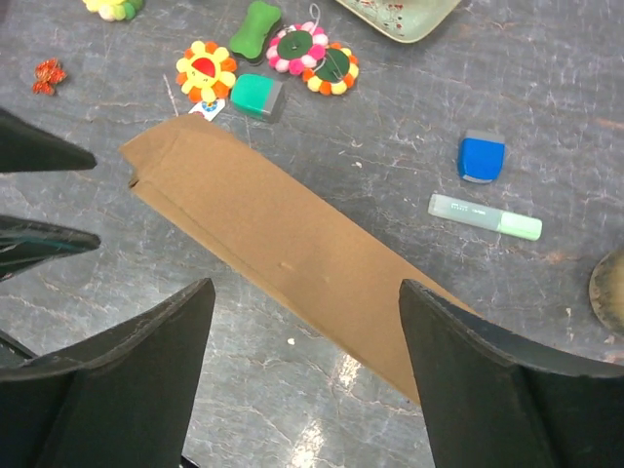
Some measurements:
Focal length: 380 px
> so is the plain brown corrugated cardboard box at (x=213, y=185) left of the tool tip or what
Yep.
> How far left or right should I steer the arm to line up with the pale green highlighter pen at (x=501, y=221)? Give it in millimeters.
201 mm right, more or less.
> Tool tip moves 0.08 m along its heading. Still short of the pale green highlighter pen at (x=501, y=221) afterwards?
Yep.
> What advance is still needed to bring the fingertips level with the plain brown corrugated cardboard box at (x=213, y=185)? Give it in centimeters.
8.2 cm forward.
